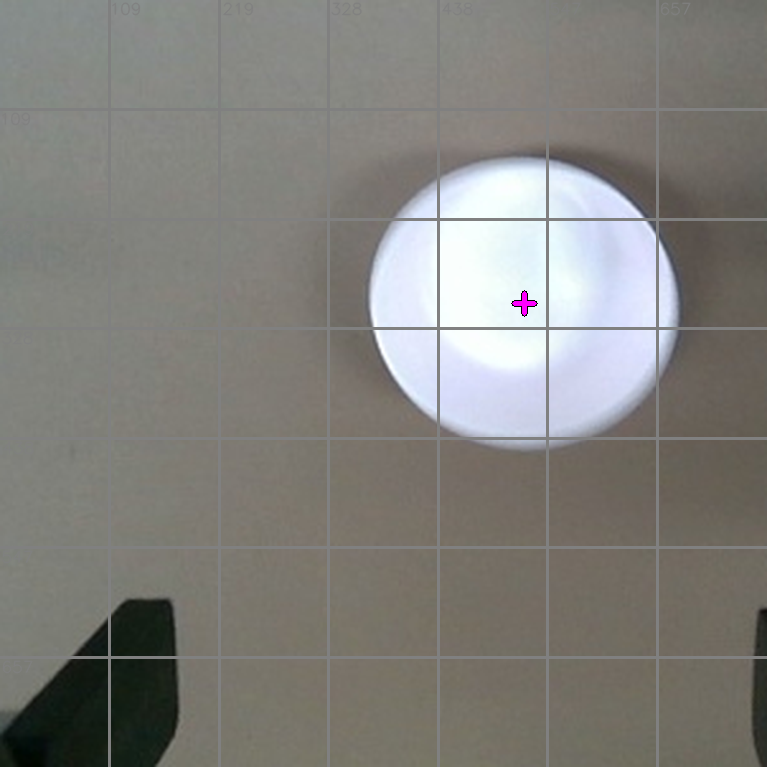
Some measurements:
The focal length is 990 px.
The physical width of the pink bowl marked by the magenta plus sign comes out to 127 millimeters.
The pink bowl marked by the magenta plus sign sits 427 millimeters from the camera.
